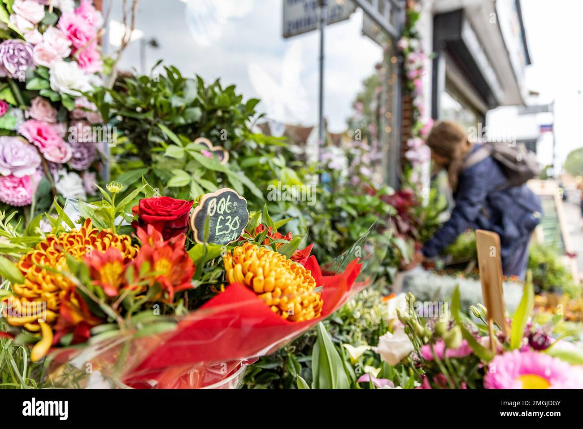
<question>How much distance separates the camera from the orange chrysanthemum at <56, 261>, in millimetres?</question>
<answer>449</answer>
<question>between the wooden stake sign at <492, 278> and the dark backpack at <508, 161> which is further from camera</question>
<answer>dark backpack</answer>
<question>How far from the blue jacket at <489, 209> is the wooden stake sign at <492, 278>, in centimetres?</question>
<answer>222</answer>
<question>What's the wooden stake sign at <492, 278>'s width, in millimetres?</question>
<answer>25</answer>
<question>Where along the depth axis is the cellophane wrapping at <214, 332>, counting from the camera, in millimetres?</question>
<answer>435</answer>
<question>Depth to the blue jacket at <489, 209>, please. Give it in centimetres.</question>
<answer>256</answer>
